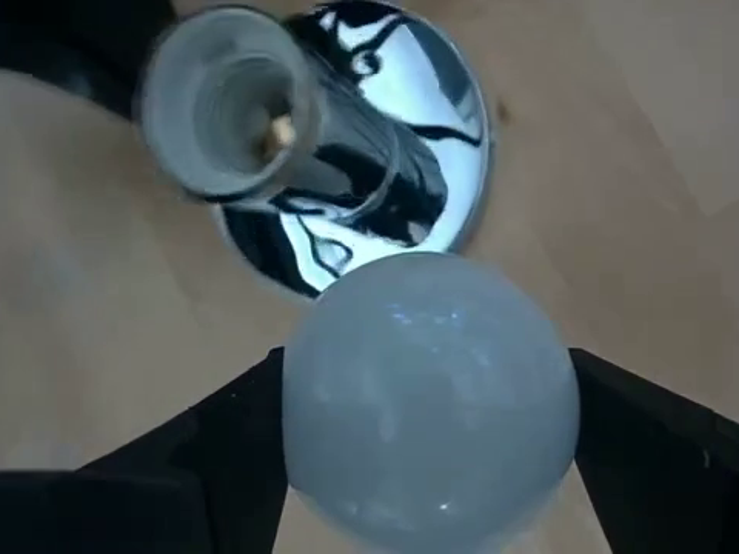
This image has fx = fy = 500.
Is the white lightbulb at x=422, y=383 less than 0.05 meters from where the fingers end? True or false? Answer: True
